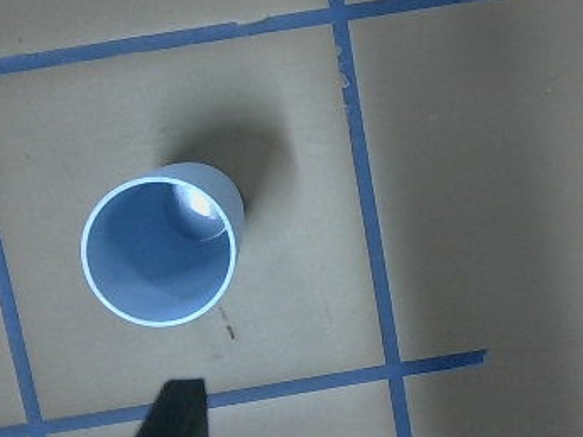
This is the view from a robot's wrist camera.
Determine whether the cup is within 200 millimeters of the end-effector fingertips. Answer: No
